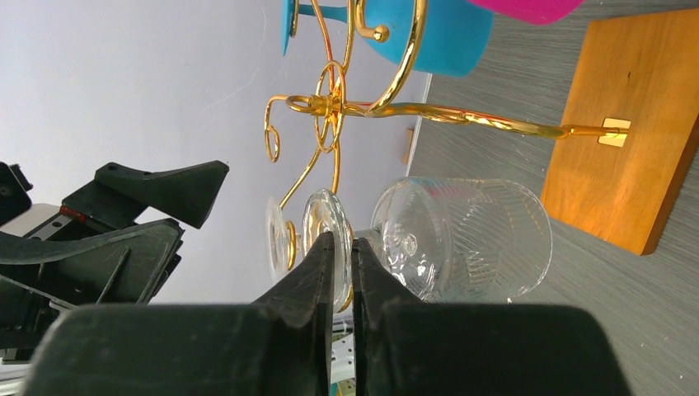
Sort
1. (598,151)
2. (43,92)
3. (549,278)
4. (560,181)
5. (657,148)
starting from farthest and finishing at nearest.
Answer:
1. (43,92)
2. (549,278)
3. (560,181)
4. (598,151)
5. (657,148)

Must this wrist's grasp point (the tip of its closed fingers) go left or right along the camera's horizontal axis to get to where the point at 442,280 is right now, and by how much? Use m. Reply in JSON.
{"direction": "right", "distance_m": 0.042}

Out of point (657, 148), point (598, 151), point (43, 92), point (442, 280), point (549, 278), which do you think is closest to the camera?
point (442, 280)

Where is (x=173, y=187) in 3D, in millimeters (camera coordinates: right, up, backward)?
(-158, 10, -315)

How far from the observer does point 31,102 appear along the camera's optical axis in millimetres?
522

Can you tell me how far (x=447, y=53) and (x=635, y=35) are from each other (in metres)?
0.19

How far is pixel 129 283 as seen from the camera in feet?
0.77

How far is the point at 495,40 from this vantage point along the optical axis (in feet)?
1.67

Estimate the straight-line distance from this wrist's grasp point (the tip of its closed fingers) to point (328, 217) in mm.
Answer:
12

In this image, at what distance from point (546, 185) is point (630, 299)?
0.466ft

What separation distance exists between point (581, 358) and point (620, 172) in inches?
15.52

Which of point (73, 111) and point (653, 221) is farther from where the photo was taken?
point (73, 111)

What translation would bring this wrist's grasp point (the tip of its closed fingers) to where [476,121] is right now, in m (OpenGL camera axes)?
(0.099, 0.076, -0.121)

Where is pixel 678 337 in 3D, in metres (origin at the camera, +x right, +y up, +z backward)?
(0.295, -0.124, -0.319)

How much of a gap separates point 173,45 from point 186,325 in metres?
0.64

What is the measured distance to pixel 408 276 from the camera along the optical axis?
161 mm

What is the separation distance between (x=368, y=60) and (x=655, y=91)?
0.48 metres

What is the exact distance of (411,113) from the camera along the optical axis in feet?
0.85

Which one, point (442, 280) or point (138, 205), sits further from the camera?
point (138, 205)

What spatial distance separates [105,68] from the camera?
0.54 metres

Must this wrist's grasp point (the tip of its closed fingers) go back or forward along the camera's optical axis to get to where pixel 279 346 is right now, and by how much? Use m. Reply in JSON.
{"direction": "back", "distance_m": 0.115}

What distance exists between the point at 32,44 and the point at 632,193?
0.76m

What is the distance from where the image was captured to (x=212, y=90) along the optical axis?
23.99 inches

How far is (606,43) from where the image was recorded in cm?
35.0

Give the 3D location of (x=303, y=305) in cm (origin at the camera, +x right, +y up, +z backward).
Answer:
(-1.0, -2.2, -7.5)

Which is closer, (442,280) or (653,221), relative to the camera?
(442,280)

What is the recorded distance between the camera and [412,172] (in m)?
0.72
